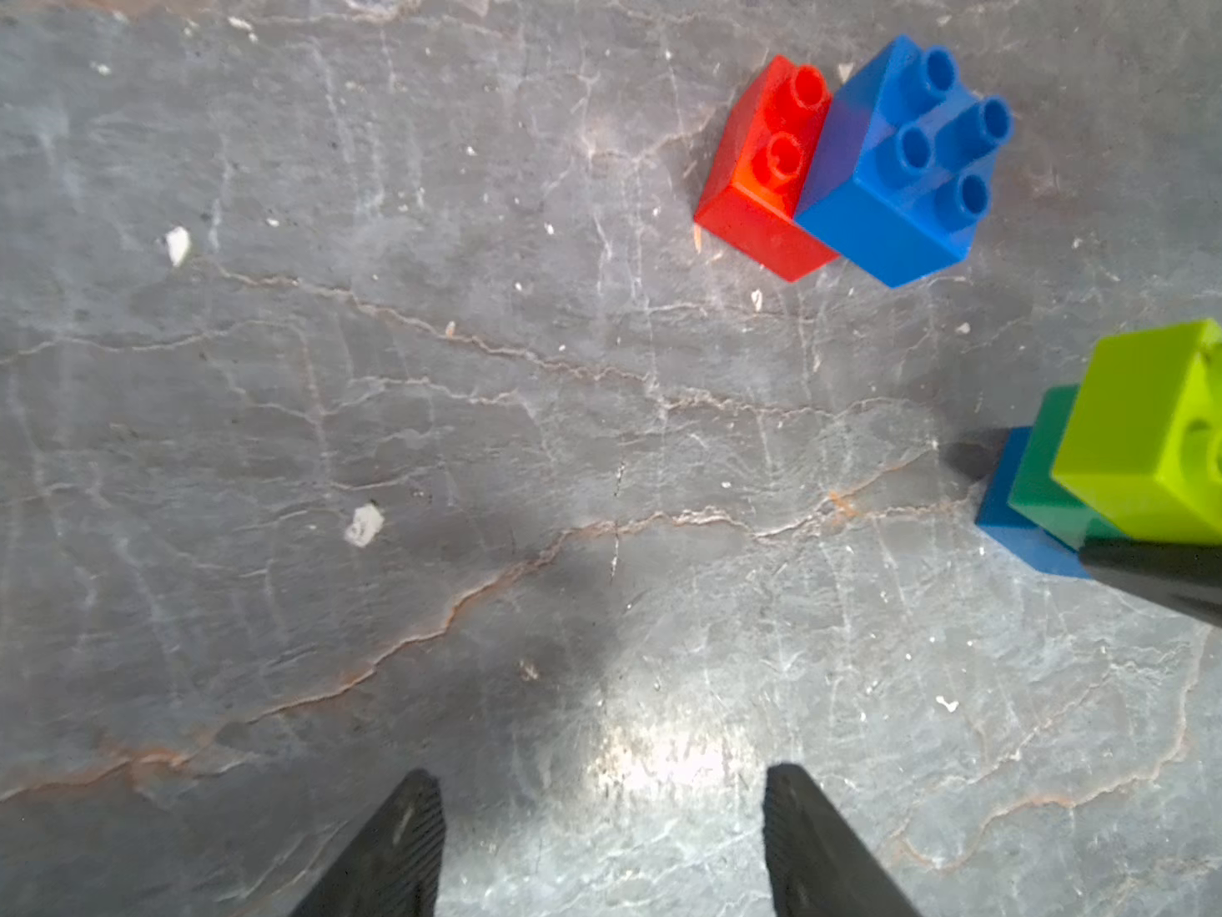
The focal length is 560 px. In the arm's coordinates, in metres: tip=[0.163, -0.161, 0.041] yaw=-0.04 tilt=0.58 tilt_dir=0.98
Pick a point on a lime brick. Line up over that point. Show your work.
Lime brick: at (1184, 419)
Going straight down, the gripper lands at: (550, 727)
Error right in the image: about 0.116 m
Error up in the image: about 0.063 m
Image right, in the arm's axes = (cos(yaw), sin(yaw)) = (cos(-0.04), sin(-0.04)) = (0.999, -0.040)
Image up, in the arm's axes = (-sin(yaw), cos(yaw)) = (0.040, 0.999)
Move = error right * image right + error up * image up = 0.116 * (0.999, -0.040) + 0.063 * (0.040, 0.999) = (0.118, 0.058) m
New position = tip + move = (0.163, -0.161) + (0.118, 0.058) = (0.281, -0.103) m
Distance to move = sqrt(0.118^2 + 0.058^2) = 0.131 m
Lined up before moving (within 0.02 m)? 0.131 >= 0.02, so no
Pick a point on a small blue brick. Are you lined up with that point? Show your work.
Small blue brick: at (895, 199)
Going straight down, the gripper lands at: (550, 727)
Error right in the image: about 0.061 m
Error up in the image: about 0.103 m
Image right, in the arm's axes = (cos(yaw), sin(yaw)) = (cos(-0.04), sin(-0.04)) = (0.999, -0.040)
Image up, in the arm's axes = (-sin(yaw), cos(yaw)) = (0.040, 0.999)
Move = error right * image right + error up * image up = 0.061 * (0.999, -0.040) + 0.103 * (0.040, 0.999) = (0.065, 0.100) m
New position = tip + move = (0.163, -0.161) + (0.065, 0.100) = (0.228, -0.061) m
Distance to move = sqrt(0.065^2 + 0.100^2) = 0.119 m
Lined up (within 0.02 m)? 0.119 >= 0.02, so no
